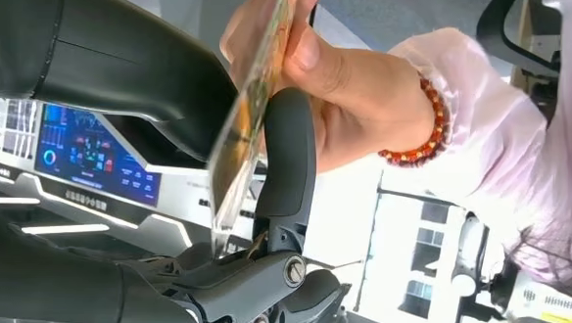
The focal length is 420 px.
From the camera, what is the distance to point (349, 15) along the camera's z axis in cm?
264.5

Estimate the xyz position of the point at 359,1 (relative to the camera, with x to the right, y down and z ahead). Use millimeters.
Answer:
(403, -887, 2423)

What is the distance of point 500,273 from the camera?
1634 mm

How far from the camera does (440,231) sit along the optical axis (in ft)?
16.924

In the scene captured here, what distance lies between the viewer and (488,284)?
1.667 meters

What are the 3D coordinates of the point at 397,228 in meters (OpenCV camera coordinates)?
(1.392, 0.854, 5.443)

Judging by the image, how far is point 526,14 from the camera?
87.98 inches

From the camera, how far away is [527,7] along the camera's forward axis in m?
2.197

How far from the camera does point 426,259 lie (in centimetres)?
519.5

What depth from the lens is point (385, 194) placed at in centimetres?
560.5

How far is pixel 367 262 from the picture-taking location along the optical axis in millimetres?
5582
